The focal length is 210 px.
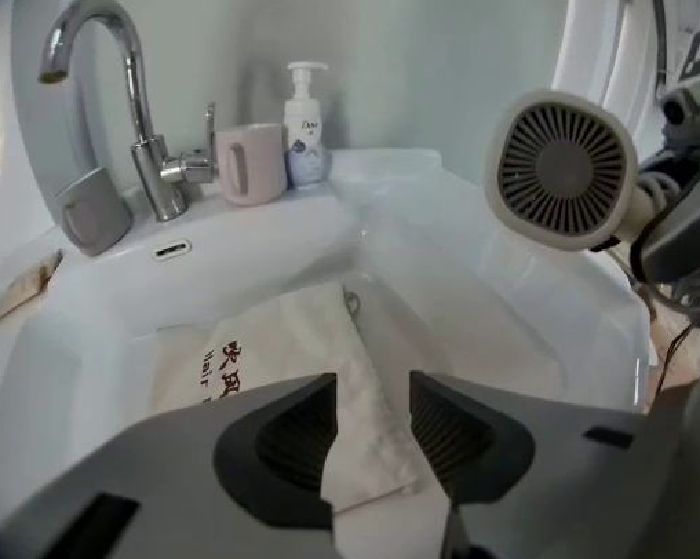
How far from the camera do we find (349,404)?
17.0 centimetres

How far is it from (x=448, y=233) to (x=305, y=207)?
7.77 inches

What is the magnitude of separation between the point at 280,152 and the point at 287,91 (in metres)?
0.243

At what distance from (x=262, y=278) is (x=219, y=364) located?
0.446ft

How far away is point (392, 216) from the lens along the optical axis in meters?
0.290

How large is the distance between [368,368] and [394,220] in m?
0.200

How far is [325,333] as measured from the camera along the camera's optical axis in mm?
221

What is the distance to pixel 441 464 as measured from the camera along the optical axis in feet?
0.213

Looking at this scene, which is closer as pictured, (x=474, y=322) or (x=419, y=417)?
(x=419, y=417)

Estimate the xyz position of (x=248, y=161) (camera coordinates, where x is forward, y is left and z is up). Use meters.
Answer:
(0.211, 0.119, 0.134)

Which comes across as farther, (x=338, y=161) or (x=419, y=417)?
(x=338, y=161)

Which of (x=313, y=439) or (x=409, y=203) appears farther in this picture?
(x=409, y=203)

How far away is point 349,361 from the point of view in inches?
7.80

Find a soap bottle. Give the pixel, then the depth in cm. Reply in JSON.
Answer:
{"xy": [302, 125], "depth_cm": 23.5}

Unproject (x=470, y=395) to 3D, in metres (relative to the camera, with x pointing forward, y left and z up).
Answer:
(0.064, -0.044, -0.044)

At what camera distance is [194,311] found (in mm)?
278

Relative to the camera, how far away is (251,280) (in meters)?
0.295

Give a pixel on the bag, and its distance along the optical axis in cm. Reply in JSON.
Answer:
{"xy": [299, 353], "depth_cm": 20.4}

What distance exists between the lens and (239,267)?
0.279 m

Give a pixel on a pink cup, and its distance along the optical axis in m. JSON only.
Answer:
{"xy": [251, 163], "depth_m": 0.214}

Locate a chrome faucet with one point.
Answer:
(135, 88)
